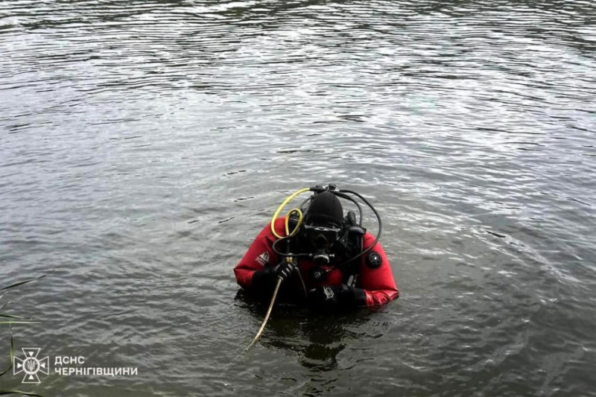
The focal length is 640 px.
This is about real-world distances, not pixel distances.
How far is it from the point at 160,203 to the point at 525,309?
537 centimetres

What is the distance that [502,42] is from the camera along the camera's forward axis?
67.2 feet

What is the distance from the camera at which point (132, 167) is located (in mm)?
10922

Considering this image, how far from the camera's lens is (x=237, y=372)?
5.84 metres

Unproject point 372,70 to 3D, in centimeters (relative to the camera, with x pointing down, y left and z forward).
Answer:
(-349, -202, 1741)

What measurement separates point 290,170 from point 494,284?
14.8 ft

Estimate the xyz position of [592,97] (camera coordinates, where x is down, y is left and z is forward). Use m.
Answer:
(-2.31, -6.76, 14.66)

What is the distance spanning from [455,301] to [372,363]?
5.01 ft

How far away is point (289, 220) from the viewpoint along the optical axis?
6.55 metres

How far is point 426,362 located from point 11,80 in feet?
46.6

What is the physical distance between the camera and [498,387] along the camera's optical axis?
18.7 feet

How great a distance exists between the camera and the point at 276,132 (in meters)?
12.8

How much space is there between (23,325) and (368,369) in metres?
3.58

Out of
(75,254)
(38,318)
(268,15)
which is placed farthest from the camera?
(268,15)

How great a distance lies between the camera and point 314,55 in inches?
744

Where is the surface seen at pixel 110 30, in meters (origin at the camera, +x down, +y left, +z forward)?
(-5.84, 6.53, 22.30)

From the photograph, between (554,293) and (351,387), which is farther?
(554,293)

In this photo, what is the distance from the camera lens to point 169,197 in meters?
9.77

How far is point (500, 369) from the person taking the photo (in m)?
5.92

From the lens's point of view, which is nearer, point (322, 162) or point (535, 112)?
point (322, 162)

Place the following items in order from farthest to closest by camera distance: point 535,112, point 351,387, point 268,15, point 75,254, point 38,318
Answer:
1. point 268,15
2. point 535,112
3. point 75,254
4. point 38,318
5. point 351,387

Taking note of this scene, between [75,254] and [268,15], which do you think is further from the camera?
[268,15]

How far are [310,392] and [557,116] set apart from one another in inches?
399
